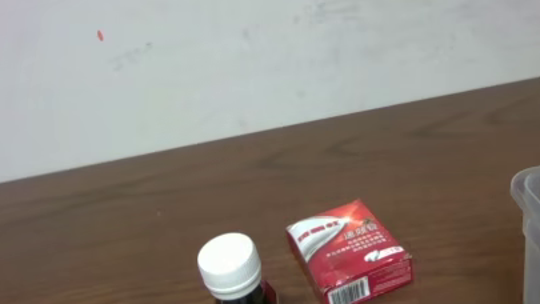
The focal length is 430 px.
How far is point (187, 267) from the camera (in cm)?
38.8
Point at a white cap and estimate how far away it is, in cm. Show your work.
Pixel: (228, 259)
Edges: (220, 235), (240, 296)
Size in pixels = sqrt((240 - 220)^2 + (296 - 235)^2) = 64 px
Physical size: about 3.4 cm
Distance from the camera = focal length * physical size / size in pixels = 430 * 3.4 / 64 = 22.8 cm
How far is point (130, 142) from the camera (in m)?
0.60
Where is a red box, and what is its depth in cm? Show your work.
Pixel: (354, 258)
Edges: (308, 270), (391, 237)
Size in pixels = sqrt((391 - 308)^2 + (270 - 237)^2) = 89 px
Physical size: about 6.7 cm
Distance from the camera = focal length * physical size / size in pixels = 430 * 6.7 / 89 = 32.4 cm
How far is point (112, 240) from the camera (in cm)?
44.2
